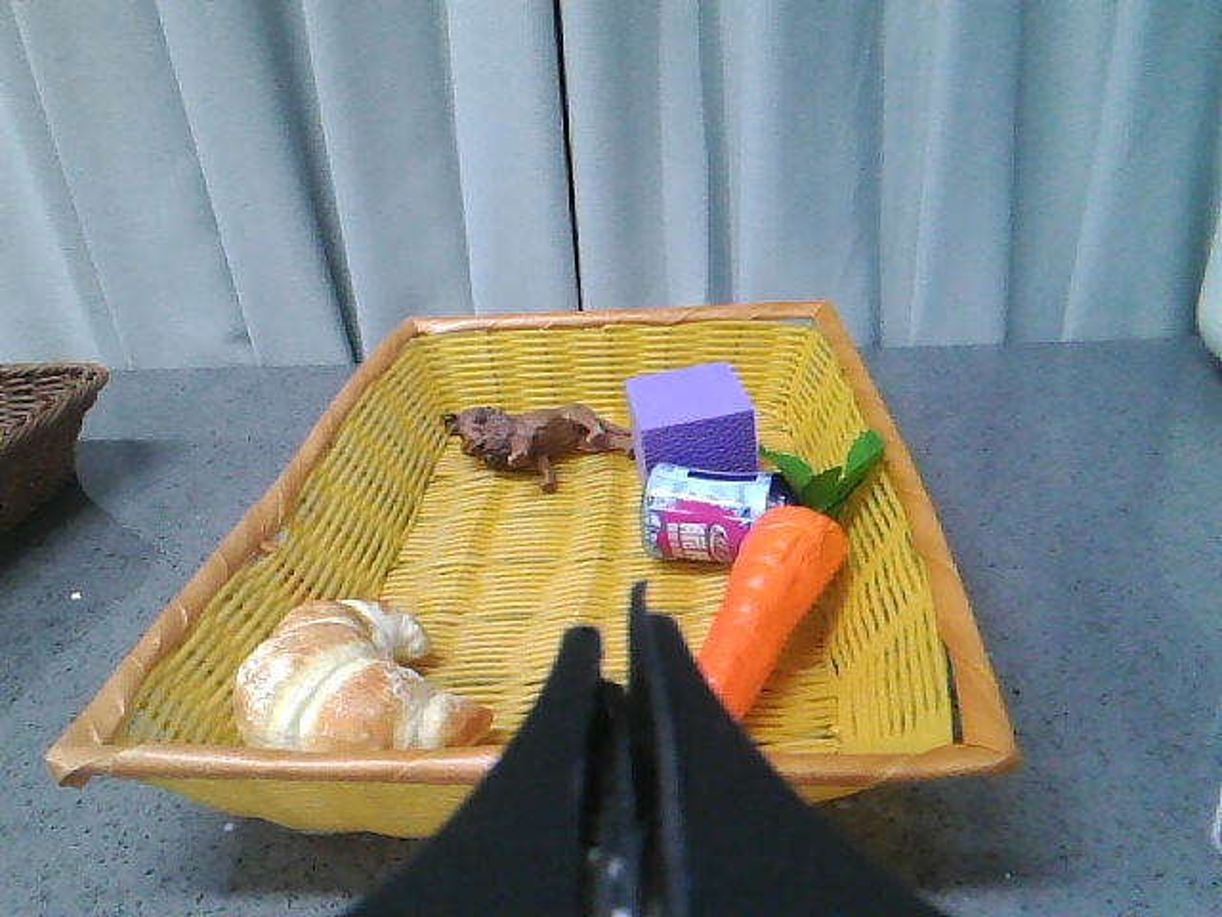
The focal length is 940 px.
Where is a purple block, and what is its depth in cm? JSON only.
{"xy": [694, 415], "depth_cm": 47.9}
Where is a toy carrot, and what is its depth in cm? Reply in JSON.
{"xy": [795, 549], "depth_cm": 38.2}
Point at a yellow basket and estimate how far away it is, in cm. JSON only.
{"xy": [881, 692], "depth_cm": 33.6}
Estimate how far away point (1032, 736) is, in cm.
36.0
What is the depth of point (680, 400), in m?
0.494
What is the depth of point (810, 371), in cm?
57.3
